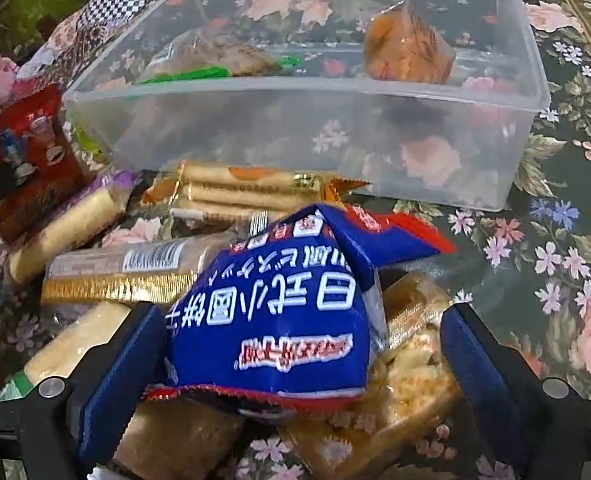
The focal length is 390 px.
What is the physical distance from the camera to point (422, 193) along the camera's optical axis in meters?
0.17

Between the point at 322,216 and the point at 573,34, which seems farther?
the point at 573,34

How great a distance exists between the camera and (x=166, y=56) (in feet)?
0.68

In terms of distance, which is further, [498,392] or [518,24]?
[518,24]

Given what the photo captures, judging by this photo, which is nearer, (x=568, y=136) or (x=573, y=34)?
(x=568, y=136)

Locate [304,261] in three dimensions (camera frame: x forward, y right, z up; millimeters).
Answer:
(95, 2, -5)

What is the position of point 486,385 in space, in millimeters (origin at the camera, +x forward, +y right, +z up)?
(77, 43, -34)

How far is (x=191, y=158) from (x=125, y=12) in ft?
2.62

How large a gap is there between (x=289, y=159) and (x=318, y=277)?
105 mm

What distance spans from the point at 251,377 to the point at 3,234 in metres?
0.22

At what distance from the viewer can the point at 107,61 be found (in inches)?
8.29

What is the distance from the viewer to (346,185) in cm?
17.5

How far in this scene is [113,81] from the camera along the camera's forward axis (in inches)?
8.52

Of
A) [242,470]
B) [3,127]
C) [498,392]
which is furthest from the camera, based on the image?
[3,127]

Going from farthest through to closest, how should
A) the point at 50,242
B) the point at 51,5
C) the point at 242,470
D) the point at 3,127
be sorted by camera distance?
the point at 51,5, the point at 50,242, the point at 3,127, the point at 242,470

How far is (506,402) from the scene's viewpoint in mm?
67

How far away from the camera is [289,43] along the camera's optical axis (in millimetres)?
292

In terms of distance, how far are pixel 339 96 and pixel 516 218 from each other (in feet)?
0.33

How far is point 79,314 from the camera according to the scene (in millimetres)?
171

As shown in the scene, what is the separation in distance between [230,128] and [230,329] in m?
0.11

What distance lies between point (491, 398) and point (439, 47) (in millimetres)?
185

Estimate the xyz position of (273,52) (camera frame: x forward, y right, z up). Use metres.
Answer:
(0.288, -0.019, 0.151)

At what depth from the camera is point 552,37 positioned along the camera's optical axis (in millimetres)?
222
